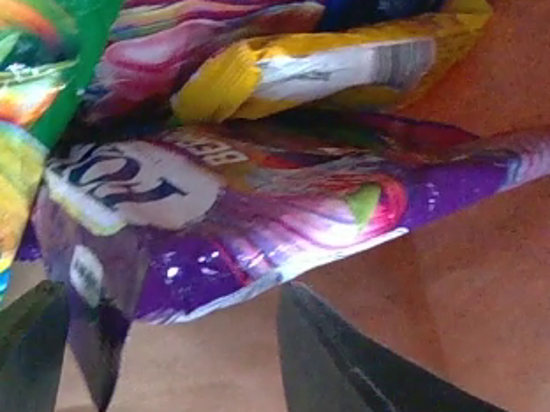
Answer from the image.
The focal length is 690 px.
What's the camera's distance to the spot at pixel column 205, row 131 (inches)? 7.8 in
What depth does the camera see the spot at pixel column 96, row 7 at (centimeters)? 16.3 cm
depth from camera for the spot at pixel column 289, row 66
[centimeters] 20.4 cm
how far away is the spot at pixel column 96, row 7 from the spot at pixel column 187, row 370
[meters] 0.124 m
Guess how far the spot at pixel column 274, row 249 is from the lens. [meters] 0.136 m
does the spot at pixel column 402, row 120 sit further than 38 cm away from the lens no
